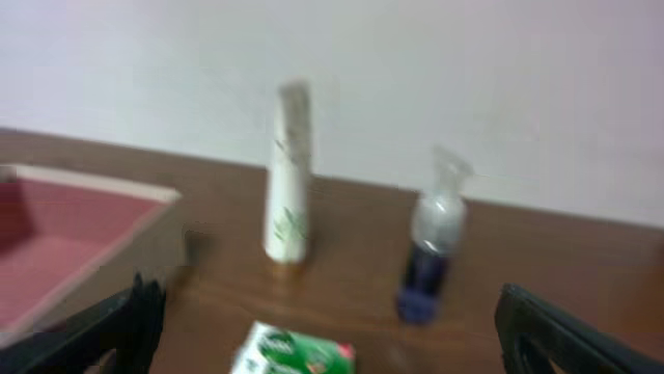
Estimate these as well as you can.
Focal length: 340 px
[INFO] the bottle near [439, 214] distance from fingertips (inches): 8.8
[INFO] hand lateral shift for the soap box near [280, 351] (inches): left 1.5
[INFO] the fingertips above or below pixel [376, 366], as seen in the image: above
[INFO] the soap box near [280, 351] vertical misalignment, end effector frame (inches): down 6.1
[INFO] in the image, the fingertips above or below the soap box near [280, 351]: above
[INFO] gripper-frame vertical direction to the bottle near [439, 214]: down
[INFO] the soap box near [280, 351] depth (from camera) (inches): 10.2
